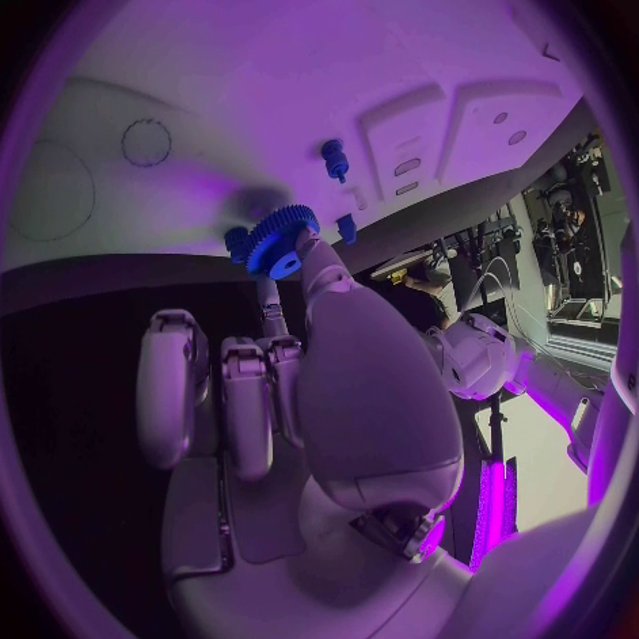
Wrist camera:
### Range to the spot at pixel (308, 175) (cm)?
Approx. 11.5 cm

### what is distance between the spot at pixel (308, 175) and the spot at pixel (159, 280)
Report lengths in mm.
Approx. 184 mm

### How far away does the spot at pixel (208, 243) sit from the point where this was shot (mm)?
Approx. 141 mm

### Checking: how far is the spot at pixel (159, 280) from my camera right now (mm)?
Approx. 157 mm

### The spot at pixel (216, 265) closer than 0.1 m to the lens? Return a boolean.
False

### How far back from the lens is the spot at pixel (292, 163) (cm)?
Approx. 9.9 cm

